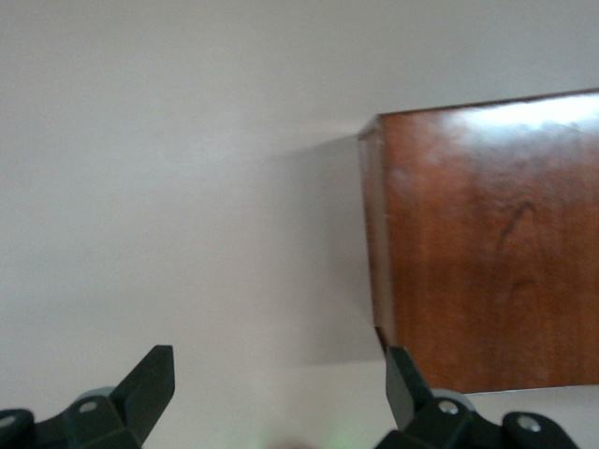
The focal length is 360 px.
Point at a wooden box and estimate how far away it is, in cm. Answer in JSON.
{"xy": [481, 192], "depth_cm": 40.0}
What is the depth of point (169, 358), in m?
0.152
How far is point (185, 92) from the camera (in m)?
0.603
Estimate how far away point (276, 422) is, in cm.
68.7
